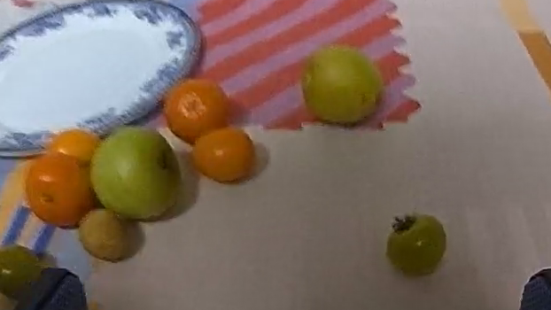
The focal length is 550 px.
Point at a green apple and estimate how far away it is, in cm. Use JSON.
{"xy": [135, 172], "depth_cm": 26.8}
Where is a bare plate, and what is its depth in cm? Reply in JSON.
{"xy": [74, 77], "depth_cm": 41.0}
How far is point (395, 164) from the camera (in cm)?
31.5
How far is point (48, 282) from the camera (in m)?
0.10
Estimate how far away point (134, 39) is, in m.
0.45
